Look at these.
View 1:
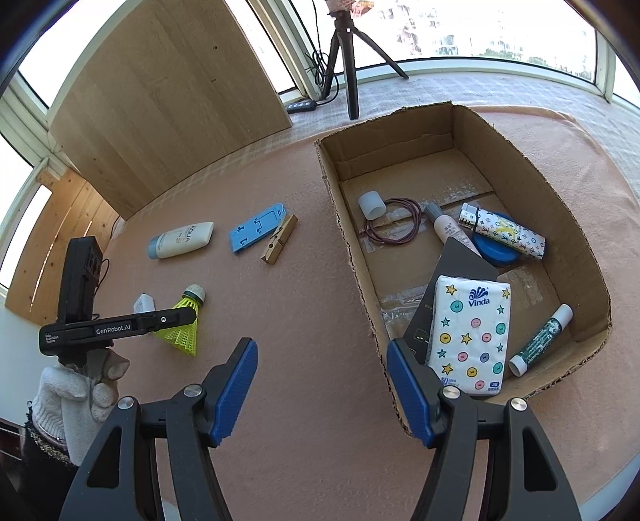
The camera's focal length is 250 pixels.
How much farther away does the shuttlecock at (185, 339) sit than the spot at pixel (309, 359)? Approximately 0.030 metres.
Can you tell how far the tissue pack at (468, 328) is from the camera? Approximately 0.130 metres.
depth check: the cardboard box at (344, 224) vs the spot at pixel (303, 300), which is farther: The spot at pixel (303, 300).
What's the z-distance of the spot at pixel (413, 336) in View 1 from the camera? Approximately 0.167 metres.
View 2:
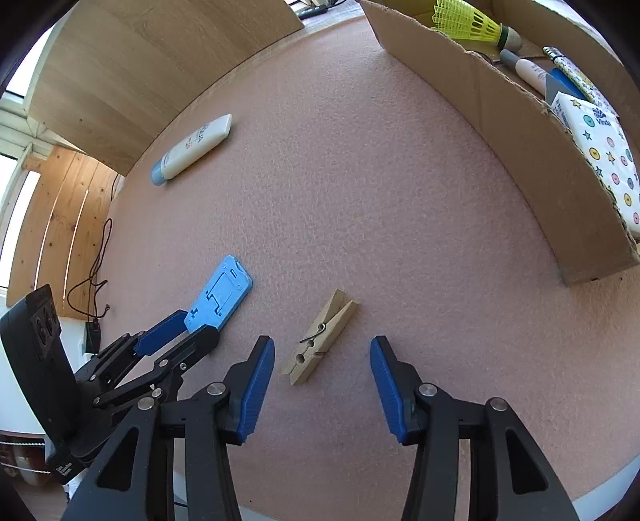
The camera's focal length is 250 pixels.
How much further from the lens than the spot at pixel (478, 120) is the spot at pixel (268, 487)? Approximately 0.037 metres.
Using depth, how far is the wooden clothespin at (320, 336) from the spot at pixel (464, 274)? Approximately 0.082 metres.
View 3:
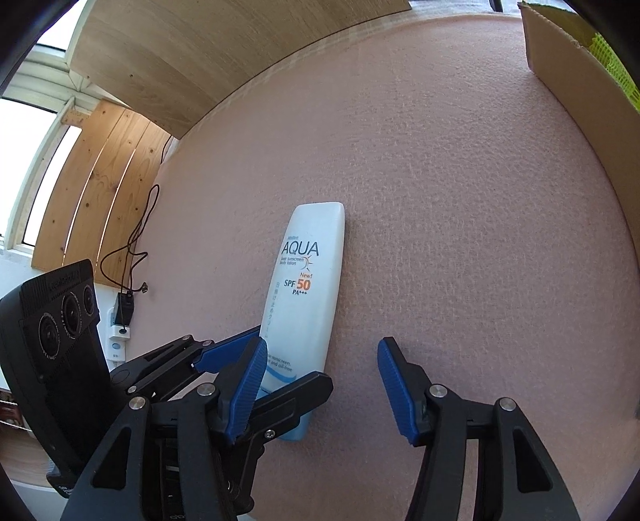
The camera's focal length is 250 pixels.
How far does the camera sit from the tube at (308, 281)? Approximately 0.135 metres.
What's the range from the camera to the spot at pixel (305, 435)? Approximately 0.137 metres.
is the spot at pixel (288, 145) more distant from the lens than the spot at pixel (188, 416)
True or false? True.
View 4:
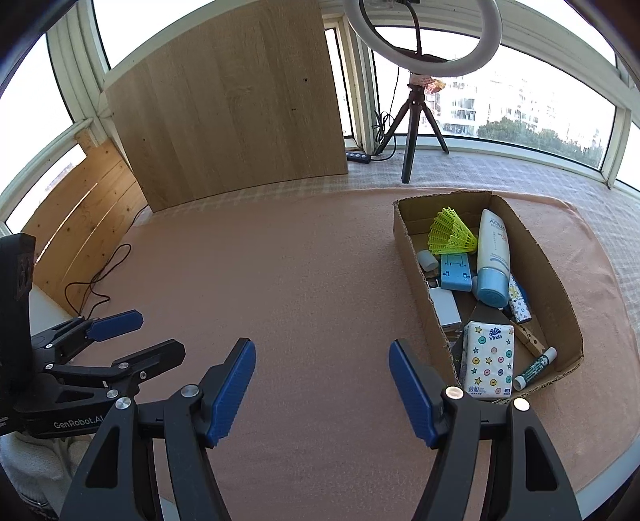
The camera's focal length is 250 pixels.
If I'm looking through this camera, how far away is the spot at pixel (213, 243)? Approximately 0.414 metres.
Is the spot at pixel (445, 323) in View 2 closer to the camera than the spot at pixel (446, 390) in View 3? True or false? False.
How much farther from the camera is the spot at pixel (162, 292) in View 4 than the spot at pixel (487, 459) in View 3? 0.319 metres.
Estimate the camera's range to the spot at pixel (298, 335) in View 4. Approximately 0.280 metres.
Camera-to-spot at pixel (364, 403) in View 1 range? Approximately 0.170 metres.
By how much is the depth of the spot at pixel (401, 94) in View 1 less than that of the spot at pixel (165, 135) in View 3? 0.162 metres.
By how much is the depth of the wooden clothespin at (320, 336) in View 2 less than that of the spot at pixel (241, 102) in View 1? 0.201 metres.
